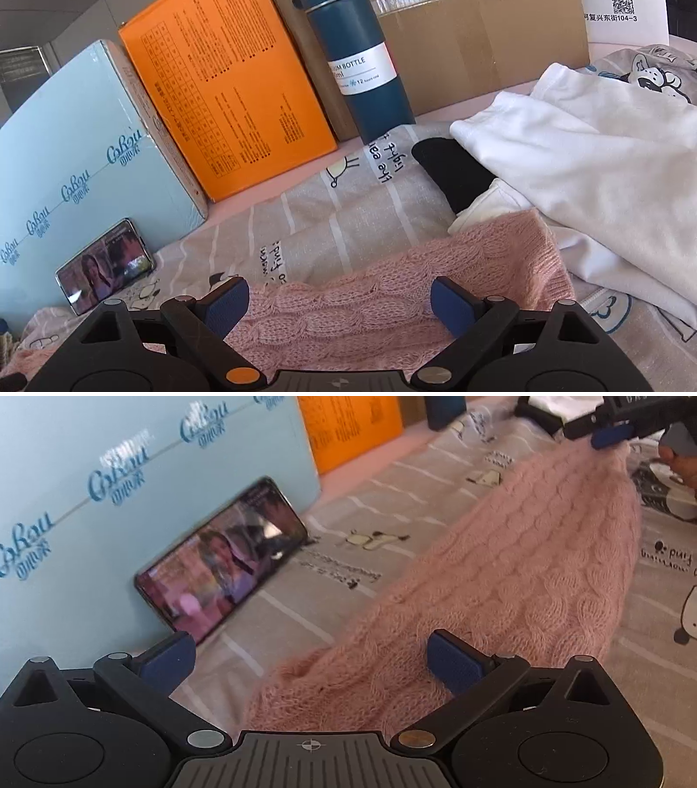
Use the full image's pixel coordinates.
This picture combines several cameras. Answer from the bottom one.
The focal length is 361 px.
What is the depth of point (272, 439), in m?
0.34
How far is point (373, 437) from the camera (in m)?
0.50
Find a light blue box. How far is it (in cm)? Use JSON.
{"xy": [95, 422], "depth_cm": 20.5}
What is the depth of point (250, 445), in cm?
32.0
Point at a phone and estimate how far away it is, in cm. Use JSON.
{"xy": [220, 566], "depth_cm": 28.8}
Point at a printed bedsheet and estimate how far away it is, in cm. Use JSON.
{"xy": [408, 485], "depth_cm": 37.9}
